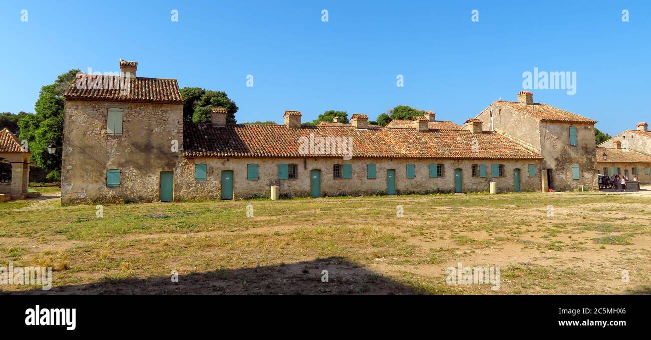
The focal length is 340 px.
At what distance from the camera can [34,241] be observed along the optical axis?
8.62 m

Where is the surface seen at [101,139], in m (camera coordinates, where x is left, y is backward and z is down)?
(12.83, -19.69, -1.75)

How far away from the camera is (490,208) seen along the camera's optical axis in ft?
52.5

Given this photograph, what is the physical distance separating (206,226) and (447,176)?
20.4 metres

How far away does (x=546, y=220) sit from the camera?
38.9 ft

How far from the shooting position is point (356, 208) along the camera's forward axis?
1662 cm

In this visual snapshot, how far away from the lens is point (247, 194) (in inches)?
867

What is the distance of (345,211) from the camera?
49.6 ft

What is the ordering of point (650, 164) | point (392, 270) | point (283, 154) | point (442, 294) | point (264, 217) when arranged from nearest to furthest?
point (442, 294) → point (392, 270) → point (264, 217) → point (283, 154) → point (650, 164)

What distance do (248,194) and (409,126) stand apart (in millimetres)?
20447

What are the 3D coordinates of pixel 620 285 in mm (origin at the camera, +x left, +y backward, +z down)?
(-4203, -4895, 1640)

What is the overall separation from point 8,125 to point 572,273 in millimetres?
75975

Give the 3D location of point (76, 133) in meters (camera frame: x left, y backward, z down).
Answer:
(14.01, -19.33, -2.06)

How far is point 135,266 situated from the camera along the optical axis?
241 inches

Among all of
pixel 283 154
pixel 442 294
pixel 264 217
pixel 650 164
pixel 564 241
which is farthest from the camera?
pixel 650 164

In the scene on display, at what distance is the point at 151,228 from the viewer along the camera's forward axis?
34.7 ft

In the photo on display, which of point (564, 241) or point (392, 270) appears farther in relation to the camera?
point (564, 241)

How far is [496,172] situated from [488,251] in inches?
908

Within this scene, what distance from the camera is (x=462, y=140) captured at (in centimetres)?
2958

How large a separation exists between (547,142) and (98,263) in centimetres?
3243

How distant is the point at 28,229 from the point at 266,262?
8.87 meters

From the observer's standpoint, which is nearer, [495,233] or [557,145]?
[495,233]

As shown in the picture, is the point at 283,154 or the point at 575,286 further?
the point at 283,154
